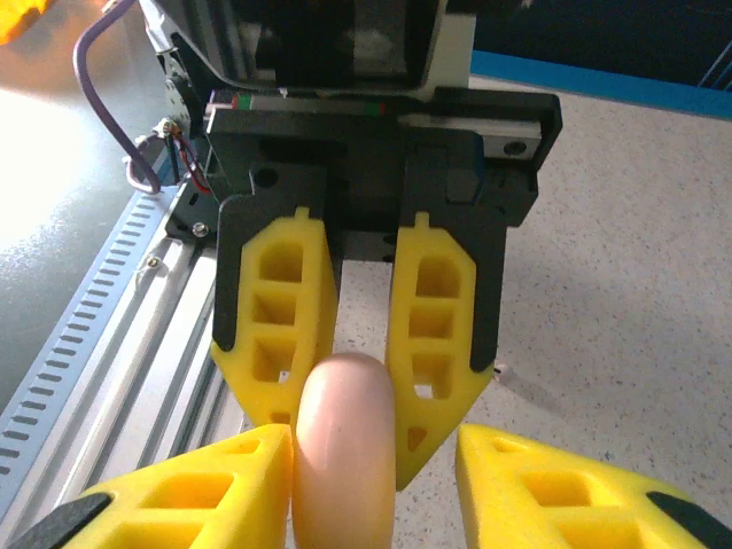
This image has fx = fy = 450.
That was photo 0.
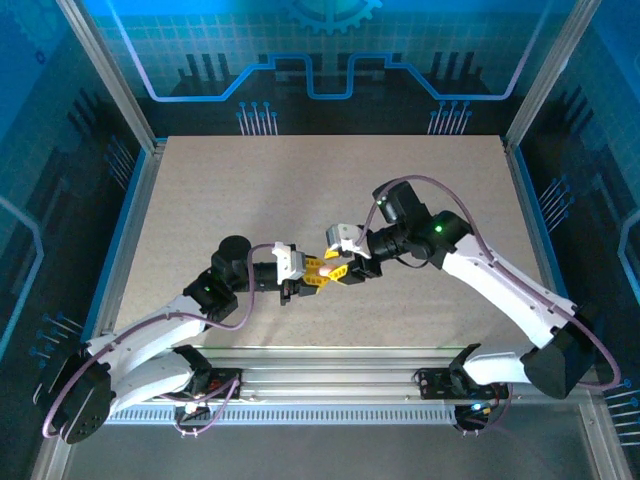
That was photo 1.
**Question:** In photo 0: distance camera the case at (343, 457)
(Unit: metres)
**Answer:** Close to 0.082 m.

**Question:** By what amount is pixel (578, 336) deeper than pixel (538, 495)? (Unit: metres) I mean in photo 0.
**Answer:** I'd say 0.325 m.

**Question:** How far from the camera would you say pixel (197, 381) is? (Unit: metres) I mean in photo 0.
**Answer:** Estimated at 0.350 m.

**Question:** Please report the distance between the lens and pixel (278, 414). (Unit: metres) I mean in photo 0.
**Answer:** I'd estimate 0.104 m.

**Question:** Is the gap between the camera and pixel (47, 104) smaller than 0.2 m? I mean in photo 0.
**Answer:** no

